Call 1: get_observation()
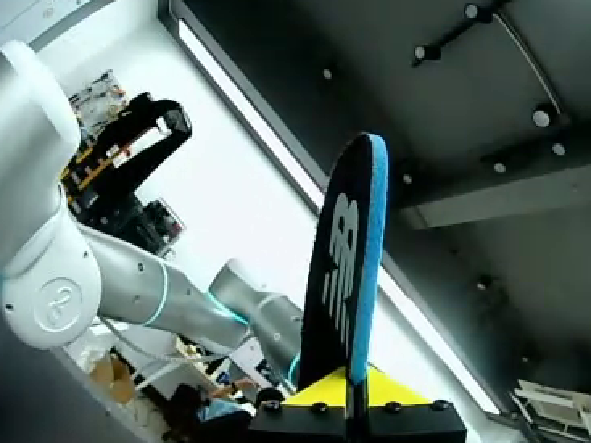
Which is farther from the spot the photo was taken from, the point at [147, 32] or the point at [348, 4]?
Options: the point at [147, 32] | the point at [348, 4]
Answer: the point at [147, 32]
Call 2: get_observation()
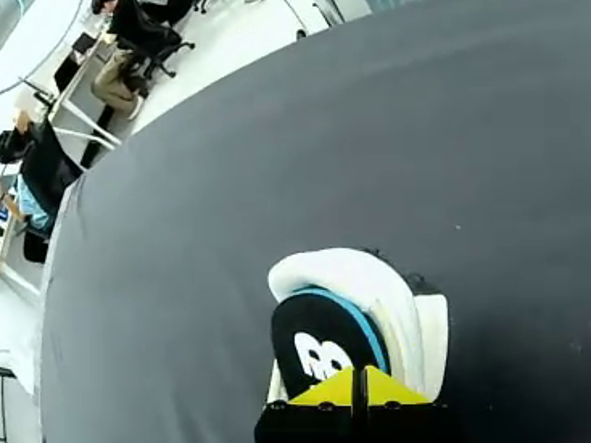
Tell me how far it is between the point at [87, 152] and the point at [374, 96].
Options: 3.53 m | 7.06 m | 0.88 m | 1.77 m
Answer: 3.53 m
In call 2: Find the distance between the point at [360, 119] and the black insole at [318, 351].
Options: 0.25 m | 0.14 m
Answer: 0.25 m
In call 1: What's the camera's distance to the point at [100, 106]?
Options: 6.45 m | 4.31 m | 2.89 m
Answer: 2.89 m
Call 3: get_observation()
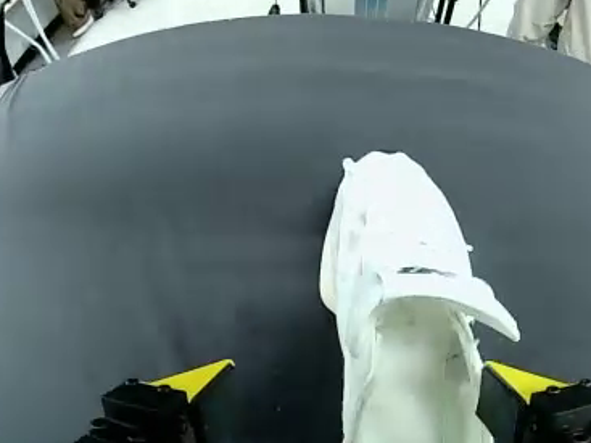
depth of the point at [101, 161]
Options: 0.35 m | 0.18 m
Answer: 0.35 m
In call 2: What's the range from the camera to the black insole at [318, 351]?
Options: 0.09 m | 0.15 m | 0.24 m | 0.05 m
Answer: 0.15 m
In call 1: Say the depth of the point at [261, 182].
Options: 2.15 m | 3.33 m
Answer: 3.33 m
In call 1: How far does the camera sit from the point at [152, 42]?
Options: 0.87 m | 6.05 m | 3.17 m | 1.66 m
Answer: 3.17 m
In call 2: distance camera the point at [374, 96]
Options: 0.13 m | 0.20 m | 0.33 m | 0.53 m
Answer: 0.33 m
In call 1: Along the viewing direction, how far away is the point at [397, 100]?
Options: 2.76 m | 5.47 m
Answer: 2.76 m
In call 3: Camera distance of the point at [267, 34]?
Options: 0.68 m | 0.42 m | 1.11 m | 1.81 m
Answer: 0.42 m
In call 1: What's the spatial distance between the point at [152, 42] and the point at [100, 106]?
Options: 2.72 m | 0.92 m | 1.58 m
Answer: 0.92 m
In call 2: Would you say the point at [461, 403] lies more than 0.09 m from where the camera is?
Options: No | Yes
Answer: Yes
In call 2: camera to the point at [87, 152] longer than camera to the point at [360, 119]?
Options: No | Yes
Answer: Yes
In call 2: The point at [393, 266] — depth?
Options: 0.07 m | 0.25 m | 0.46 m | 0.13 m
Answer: 0.25 m
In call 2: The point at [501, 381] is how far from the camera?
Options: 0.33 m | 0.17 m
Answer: 0.17 m
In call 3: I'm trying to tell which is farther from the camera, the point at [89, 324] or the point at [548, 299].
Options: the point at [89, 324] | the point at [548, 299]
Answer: the point at [89, 324]
